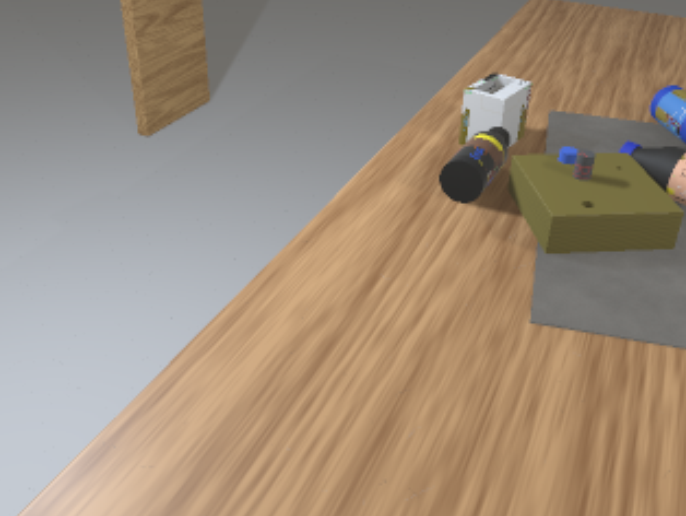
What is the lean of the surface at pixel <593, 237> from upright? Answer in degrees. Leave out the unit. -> 0
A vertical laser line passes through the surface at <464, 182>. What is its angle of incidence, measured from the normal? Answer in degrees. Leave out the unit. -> 90
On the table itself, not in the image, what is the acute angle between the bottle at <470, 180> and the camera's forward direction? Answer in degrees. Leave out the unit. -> 27
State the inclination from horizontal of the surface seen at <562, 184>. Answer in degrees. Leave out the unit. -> 1
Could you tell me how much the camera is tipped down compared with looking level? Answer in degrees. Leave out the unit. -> 33
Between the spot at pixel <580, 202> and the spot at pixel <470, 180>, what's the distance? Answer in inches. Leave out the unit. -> 4.6
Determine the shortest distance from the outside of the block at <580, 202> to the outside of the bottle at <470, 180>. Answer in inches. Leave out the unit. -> 0.5
